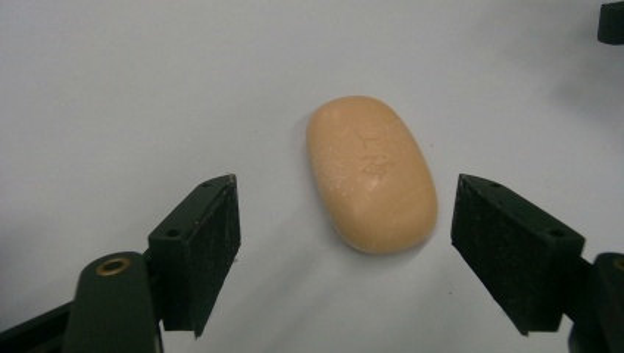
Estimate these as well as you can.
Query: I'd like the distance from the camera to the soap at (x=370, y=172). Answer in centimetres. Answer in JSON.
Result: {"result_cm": 15.4}
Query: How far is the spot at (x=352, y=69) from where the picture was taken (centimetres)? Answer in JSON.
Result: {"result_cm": 22.1}
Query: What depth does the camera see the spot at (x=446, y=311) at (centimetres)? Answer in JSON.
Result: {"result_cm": 14.8}
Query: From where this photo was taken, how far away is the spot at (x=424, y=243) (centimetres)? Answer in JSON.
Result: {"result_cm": 16.4}
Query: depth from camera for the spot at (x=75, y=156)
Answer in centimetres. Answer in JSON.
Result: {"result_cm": 18.5}
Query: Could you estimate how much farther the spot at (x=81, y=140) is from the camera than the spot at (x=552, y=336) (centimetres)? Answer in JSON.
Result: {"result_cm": 5.2}
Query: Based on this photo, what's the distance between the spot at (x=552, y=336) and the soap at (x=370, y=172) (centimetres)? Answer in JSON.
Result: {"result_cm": 10.6}
